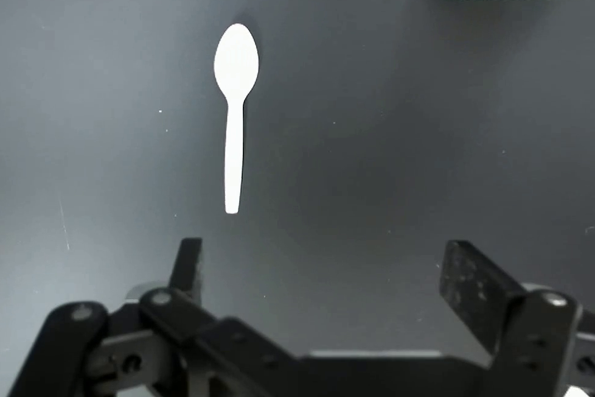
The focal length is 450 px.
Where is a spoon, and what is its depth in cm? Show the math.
Location: (235, 112)
Endpoints: (236, 23), (236, 213)
Apparent span = 213 - 23 = 190 px
Actual span: about 14.7 cm
Distance from the camera = focal length * actual span / apparent span = 450 * 14.7 / 190 = 34.8 cm
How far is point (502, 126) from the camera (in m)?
0.366
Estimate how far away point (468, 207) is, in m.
0.390
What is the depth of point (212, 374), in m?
0.090
